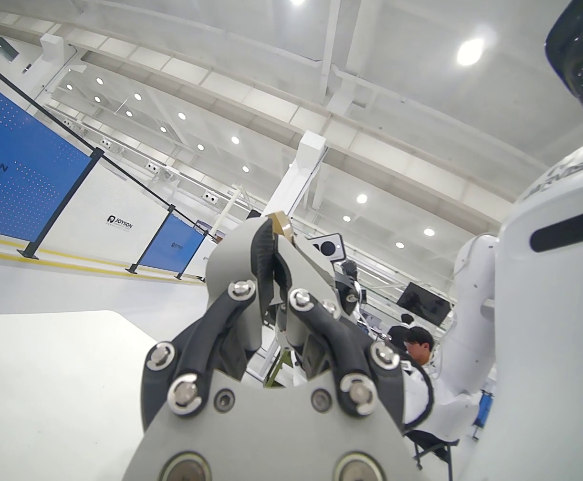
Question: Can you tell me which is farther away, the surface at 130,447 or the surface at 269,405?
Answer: the surface at 130,447

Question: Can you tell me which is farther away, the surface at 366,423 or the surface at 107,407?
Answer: the surface at 107,407

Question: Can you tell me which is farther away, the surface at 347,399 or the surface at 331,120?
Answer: the surface at 331,120

